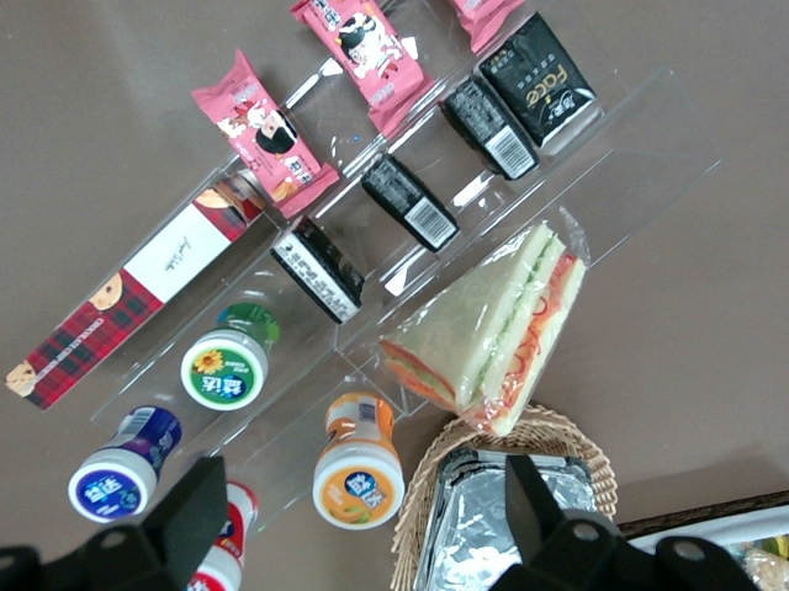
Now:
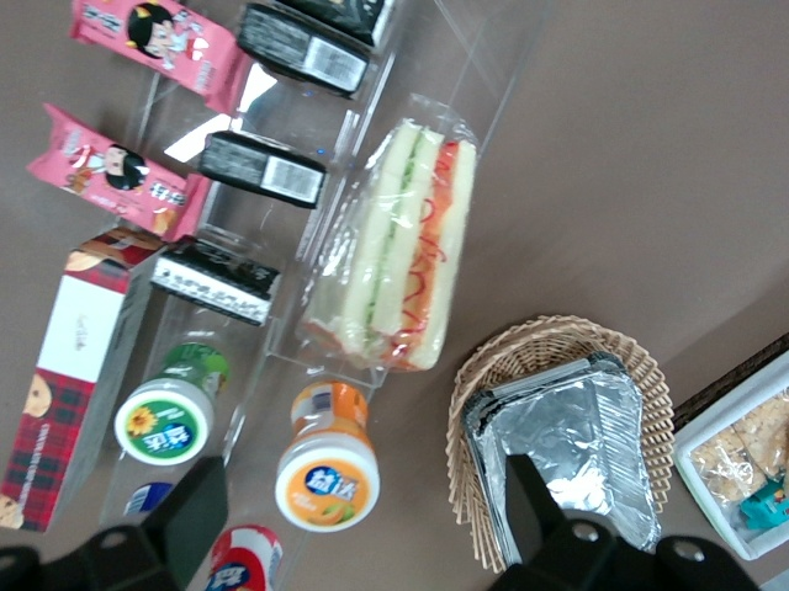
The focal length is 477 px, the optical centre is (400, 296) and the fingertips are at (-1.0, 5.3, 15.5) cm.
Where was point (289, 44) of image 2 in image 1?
[485, 121]
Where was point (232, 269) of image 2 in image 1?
[340, 267]
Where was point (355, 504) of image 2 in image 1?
[374, 513]
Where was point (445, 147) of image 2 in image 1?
[564, 257]
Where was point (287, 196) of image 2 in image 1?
[420, 233]
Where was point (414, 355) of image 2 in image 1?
[499, 423]
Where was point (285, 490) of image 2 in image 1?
[325, 479]
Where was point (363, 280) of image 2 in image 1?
[483, 348]
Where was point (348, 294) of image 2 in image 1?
[471, 356]
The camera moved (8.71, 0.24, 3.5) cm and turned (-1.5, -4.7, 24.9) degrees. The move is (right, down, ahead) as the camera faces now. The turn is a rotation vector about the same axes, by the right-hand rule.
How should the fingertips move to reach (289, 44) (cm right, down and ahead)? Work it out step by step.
Match in image 1: (485, 121)
Lens distortion: small
Corrected for the turn = (485, 121) rotated by (1.5, 4.7, -24.9) degrees = (439, 76)
Parallax in x = 439 - 289 = 150 px
Pixels from centre = 439 - 400 = 39 px
Depth = (focal length * move right - pixels from centre * move ahead) / parallax = (477 * 8.71 - 39 * 3.5) / 150 = (4154.67 - 136.5) / 150 = 4018.17 / 150 = 26.8 cm
Right of the camera: about -6.3 cm
Down from the camera: about -14.4 cm
Offset = (right, down, depth) - fingertips = (-6.3, -14.4, 26.8) - (-1.0, 5.3, 15.5) = (-5.3, -19.7, 11.3) cm
Would the fingertips close on that exact spot? no
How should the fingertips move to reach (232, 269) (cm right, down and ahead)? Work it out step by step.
Match in image 1: (340, 267)
Lens distortion: small
Corrected for the turn = (340, 267) rotated by (1.5, 4.7, -24.9) degrees = (369, 275)
Parallax in x = 369 - 232 = 137 px
Pixels from centre = 369 - 400 = -31 px
Depth = (focal length * move right - pixels from centre * move ahead) / parallax = (477 * 8.71 - (-31) * 3.5) / 137 = (4154.67 - (-108.5)) / 137 = 4263.17 / 137 = 31.1 cm
Right of the camera = (x - centre x) * depth / focal length = (232 - 400) * 31.1 / 477 = -11.0 cm
Down from the camera = (y - centre y) * depth / focal length = (269 - 296) * 31.1 / 477 = -1.8 cm
Offset = (right, down, depth) - fingertips = (-11.0, -1.8, 31.1) - (-1.0, 5.3, 15.5) = (-10.0, -7.1, 15.6) cm
Would the fingertips close on that exact spot? no
